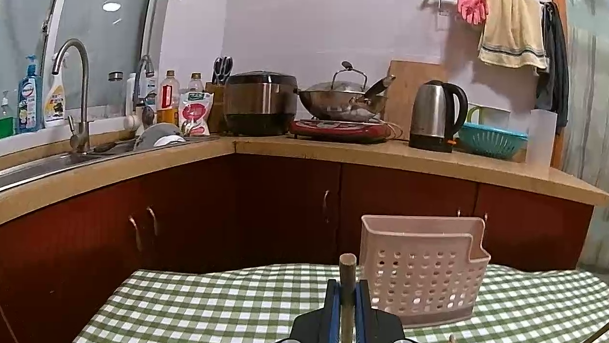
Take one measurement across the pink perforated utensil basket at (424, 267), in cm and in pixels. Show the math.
Actual size ≈ 15.6 cm
Edge pixels: (422, 325), (425, 217)
Size in the image = sqrt((425 - 422)^2 + (325 - 217)^2) = 108 px
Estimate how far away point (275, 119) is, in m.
1.00
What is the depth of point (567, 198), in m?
0.63
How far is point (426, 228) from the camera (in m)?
0.42
